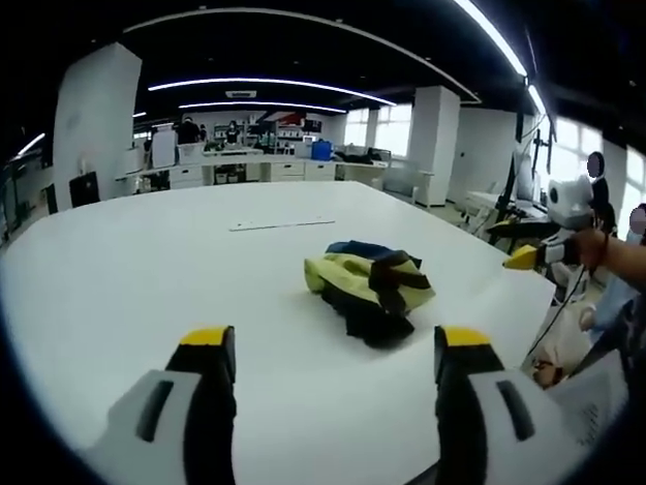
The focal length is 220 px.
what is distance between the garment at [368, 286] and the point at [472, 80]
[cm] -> 462.5
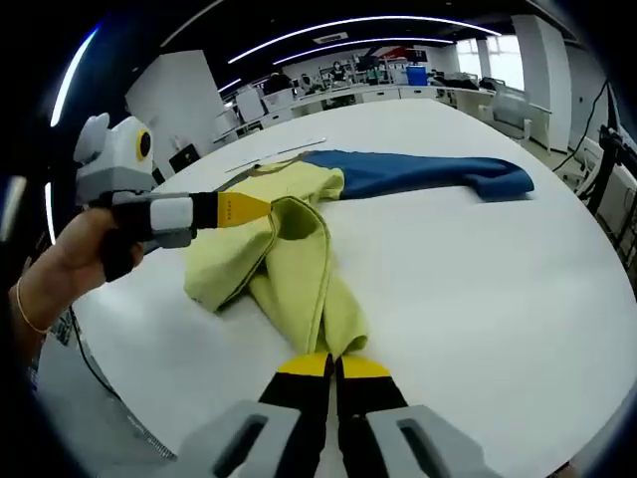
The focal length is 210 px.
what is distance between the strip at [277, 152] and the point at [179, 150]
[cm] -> 258.2
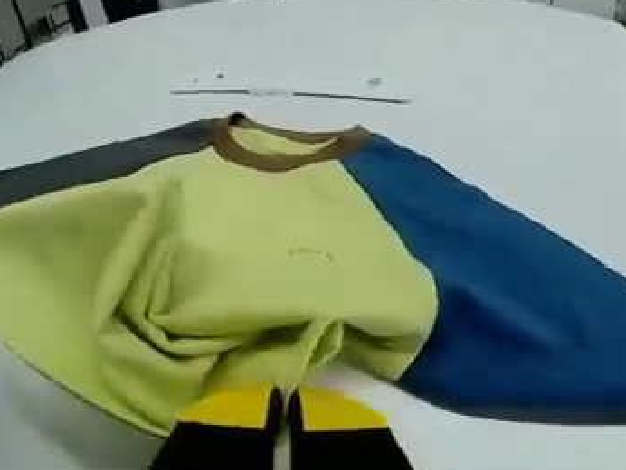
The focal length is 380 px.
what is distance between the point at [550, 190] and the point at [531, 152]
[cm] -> 4.8
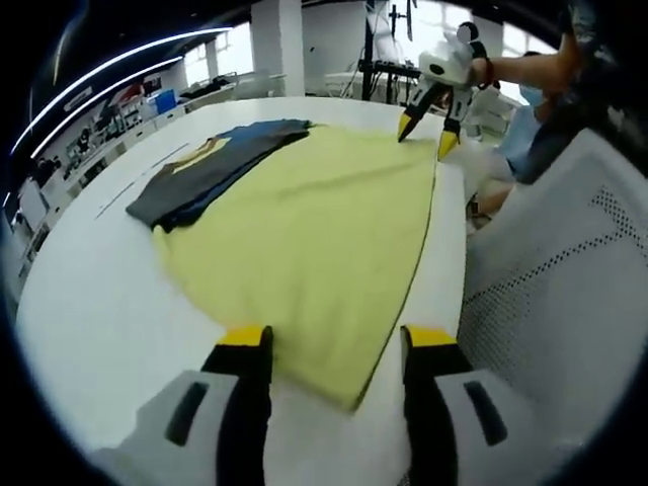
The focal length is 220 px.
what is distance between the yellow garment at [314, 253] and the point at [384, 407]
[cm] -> 11.6
